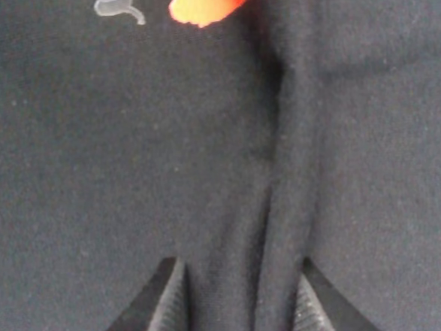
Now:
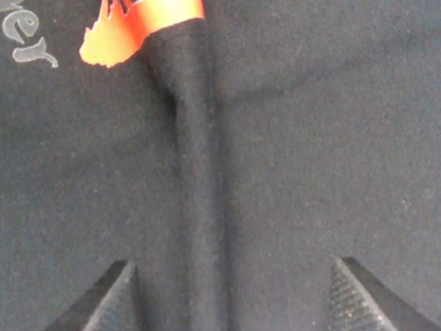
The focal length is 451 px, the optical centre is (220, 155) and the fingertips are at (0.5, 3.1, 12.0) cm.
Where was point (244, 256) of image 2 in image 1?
[316, 254]
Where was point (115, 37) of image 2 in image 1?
out of view
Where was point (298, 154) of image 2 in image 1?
[397, 144]
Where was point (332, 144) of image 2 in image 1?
[439, 135]
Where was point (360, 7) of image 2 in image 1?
out of view
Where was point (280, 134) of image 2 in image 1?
[378, 118]
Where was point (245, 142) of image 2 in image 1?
[334, 125]
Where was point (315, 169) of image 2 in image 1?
[414, 163]
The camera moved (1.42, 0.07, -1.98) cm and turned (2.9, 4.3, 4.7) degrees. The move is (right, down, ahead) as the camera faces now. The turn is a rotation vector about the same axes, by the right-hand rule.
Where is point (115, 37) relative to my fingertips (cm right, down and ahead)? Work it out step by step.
In image 1: out of view, so can't triangulate
Depth ≈ 12.3 cm
Right of the camera = (x - centre x) * depth / focal length = (115 - 220) * 12.3 / 451 = -2.9 cm
Down from the camera = (y - centre y) * depth / focal length = (37 - 155) * 12.3 / 451 = -3.2 cm
From the fingertips = (right, down, depth) - fingertips = (-2.9, -3.2, 12.3) - (0.5, 3.1, 12.0) = (-3.4, -6.3, 0.3) cm
Between the fingers? no
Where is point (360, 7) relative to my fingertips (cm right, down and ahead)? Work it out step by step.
In image 1: out of view, so can't triangulate
Depth ≈ 13.1 cm
Right of the camera = (x - centre x) * depth / focal length = (360 - 220) * 13.1 / 451 = 4.1 cm
Down from the camera = (y - centre y) * depth / focal length = (7 - 155) * 13.1 / 451 = -4.3 cm
From the fingertips = (right, down, depth) - fingertips = (4.1, -4.3, 13.1) - (0.5, 3.1, 12.0) = (3.6, -7.4, 1.1) cm
Between the fingers? no
